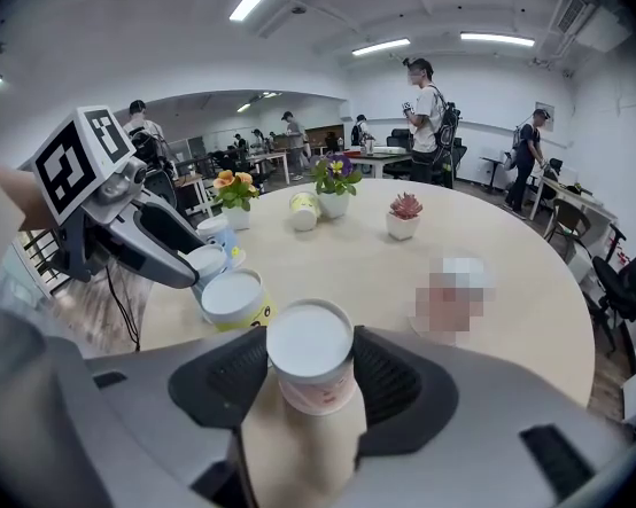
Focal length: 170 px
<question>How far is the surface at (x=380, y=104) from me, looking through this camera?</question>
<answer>Somewhere near 141.1 inches.</answer>
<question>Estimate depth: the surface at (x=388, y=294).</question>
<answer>Depth: 8.6 inches.</answer>
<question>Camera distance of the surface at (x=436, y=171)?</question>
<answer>It's 54.4 inches away.</answer>
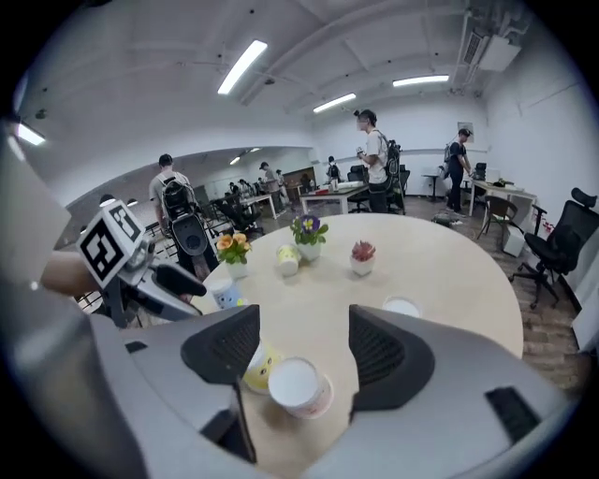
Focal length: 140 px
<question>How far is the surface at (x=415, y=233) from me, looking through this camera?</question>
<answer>Somewhere near 18.6 inches.</answer>
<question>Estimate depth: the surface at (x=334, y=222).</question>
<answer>Depth: 30.6 inches.</answer>
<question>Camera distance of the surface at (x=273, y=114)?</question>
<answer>It's 135.1 inches away.</answer>
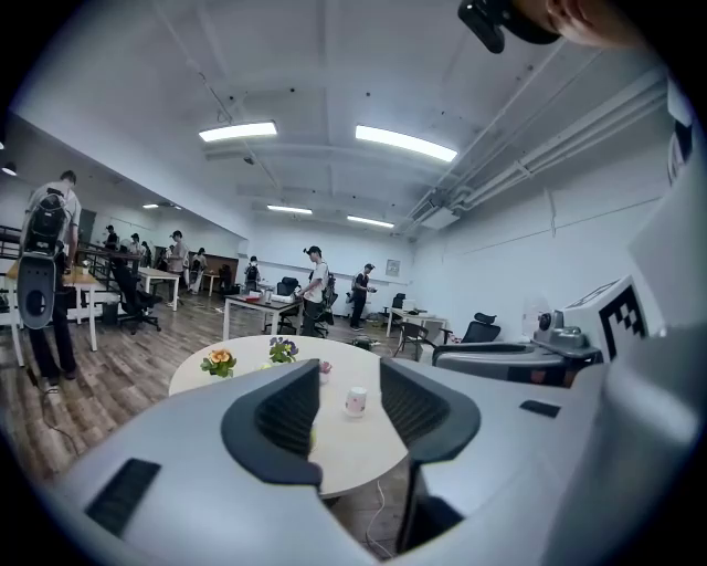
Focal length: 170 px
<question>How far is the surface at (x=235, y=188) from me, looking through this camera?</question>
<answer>Somewhere near 148.0 inches.</answer>
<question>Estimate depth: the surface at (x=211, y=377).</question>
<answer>Depth: 14.5 inches.</answer>
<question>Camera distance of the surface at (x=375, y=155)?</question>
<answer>It's 97.1 inches away.</answer>
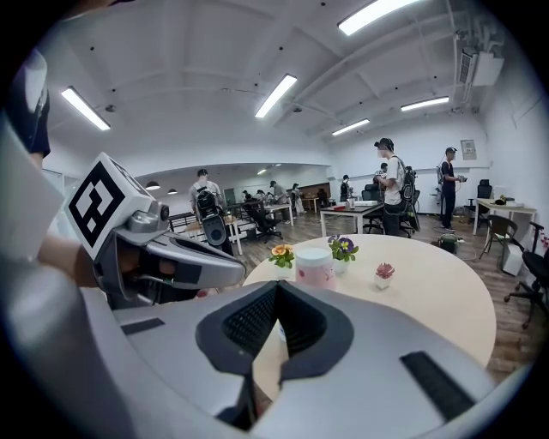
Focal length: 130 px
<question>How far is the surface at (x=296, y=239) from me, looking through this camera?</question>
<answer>Somewhere near 118.8 inches.</answer>
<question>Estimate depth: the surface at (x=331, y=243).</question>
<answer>Depth: 19.2 inches.</answer>
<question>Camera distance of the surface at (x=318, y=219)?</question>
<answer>It's 182.8 inches away.</answer>
